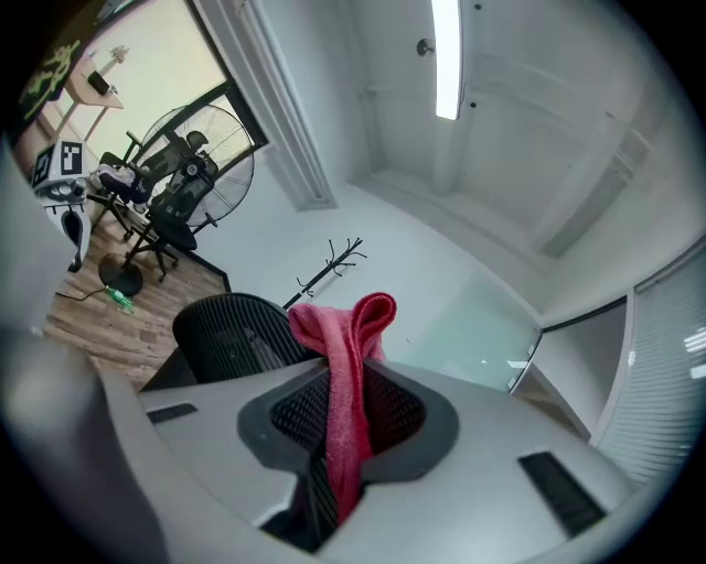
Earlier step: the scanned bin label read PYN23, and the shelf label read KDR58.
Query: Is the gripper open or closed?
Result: Closed on the cloth
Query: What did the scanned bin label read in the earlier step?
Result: The scanned bin label read PYN23.
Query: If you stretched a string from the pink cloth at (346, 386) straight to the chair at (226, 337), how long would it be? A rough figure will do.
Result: 12 cm
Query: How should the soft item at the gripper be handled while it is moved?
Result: Keep a firm hold on the fabric and move it slowly so its loose end doesn't snag.
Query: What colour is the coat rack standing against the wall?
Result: Black
